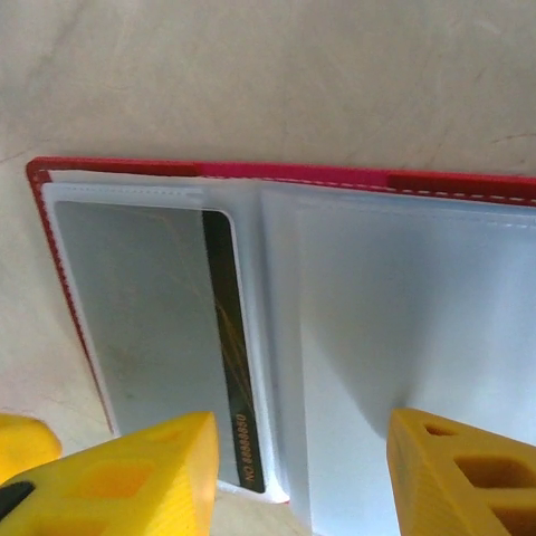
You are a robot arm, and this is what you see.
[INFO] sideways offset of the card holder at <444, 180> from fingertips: Right: 2.6cm
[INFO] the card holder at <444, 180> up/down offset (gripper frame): Up: 5.2cm
